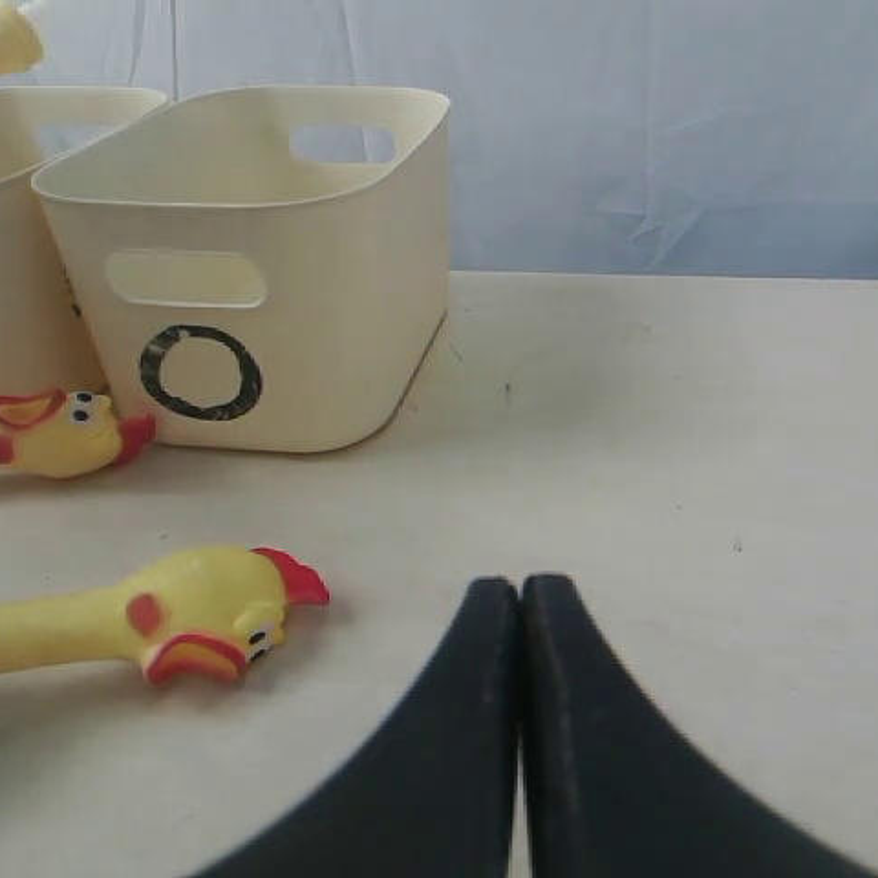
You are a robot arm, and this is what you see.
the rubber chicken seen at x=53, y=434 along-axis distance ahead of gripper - 31.4 cm
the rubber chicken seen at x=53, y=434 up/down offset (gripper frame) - Down by 10.0 cm
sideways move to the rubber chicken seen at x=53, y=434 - Left by 22.5 cm
